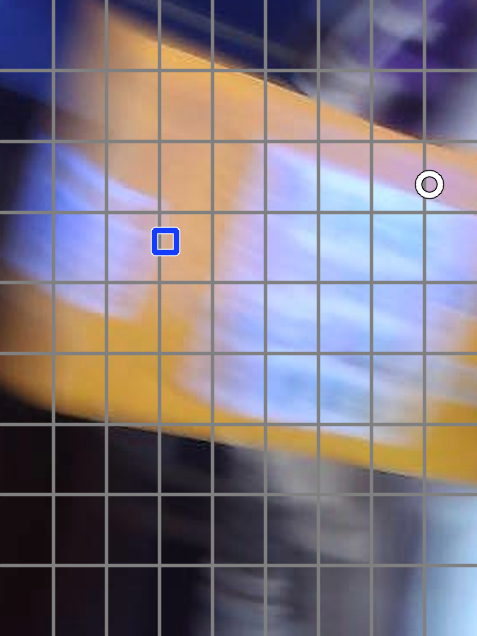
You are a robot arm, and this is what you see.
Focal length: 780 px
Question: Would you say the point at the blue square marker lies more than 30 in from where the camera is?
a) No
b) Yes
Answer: a

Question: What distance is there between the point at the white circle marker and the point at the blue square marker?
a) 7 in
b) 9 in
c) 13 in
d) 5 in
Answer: d

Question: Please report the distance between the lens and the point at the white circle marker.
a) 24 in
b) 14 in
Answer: b

